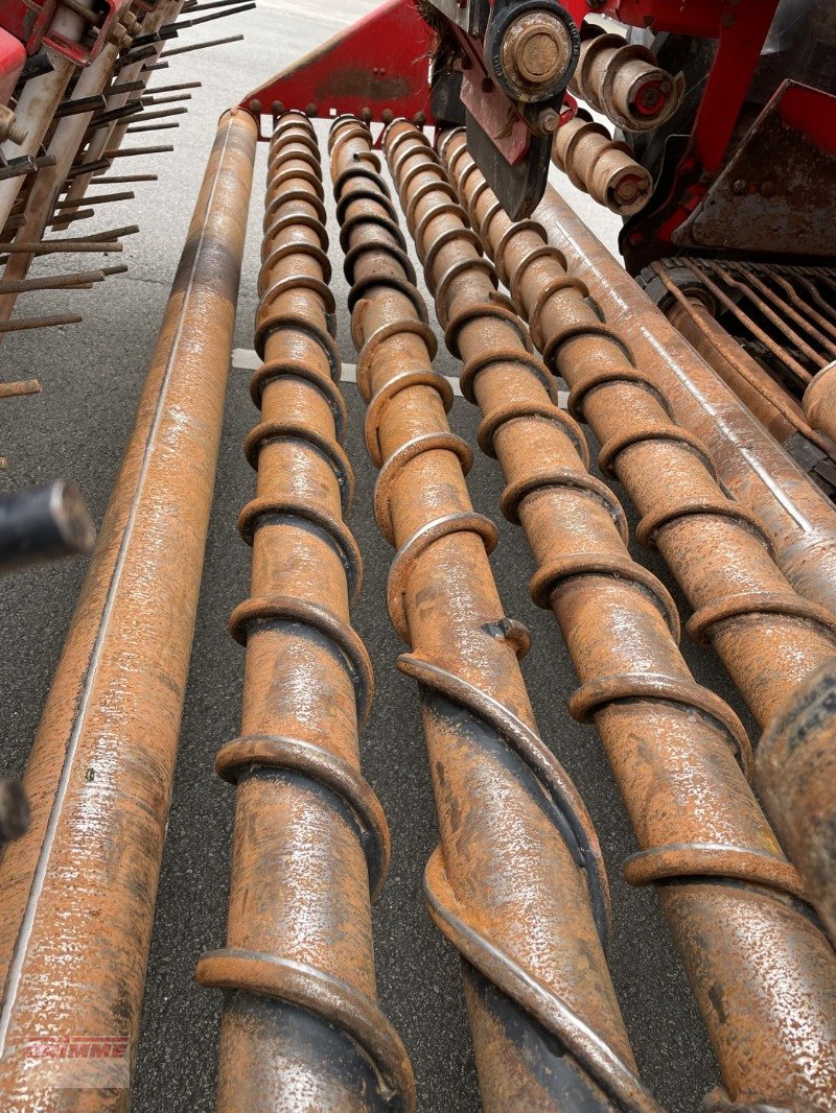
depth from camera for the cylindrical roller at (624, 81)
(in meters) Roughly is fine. 2.4m
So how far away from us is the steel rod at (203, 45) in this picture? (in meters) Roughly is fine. 3.2m
